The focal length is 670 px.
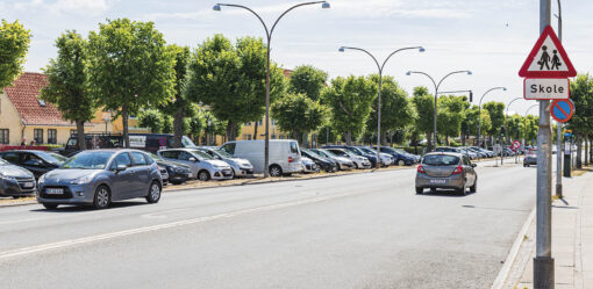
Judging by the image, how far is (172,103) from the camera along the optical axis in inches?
2021

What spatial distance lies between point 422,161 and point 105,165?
1089 cm

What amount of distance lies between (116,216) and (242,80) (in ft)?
106

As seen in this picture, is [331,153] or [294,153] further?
[331,153]

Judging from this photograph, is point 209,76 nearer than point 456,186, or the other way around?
point 456,186

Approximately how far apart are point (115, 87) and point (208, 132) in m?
44.7

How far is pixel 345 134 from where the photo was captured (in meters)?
68.5

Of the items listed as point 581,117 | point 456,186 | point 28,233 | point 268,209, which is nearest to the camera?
point 28,233

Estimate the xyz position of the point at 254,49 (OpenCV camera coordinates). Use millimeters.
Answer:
(-3017, -6773, 47384)

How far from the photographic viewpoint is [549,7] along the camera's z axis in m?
7.37

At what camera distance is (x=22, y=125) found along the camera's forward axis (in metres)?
58.9

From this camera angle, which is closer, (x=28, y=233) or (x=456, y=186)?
(x=28, y=233)

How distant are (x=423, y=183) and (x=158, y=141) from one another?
23.7 m

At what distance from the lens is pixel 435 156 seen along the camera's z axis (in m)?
22.2

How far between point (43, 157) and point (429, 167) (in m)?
13.2

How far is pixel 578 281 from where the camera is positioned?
7.62 meters

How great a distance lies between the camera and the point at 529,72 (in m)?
7.09

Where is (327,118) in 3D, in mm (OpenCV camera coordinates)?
(2970, -2467, 64302)

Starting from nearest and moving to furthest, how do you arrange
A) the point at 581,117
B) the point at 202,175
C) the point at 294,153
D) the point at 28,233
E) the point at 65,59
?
the point at 28,233 < the point at 202,175 < the point at 294,153 < the point at 65,59 < the point at 581,117

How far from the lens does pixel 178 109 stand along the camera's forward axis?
170 feet

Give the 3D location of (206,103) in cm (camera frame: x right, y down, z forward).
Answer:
(-644, -291, 4757)

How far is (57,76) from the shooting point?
4232 centimetres

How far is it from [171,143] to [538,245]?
35.1 metres
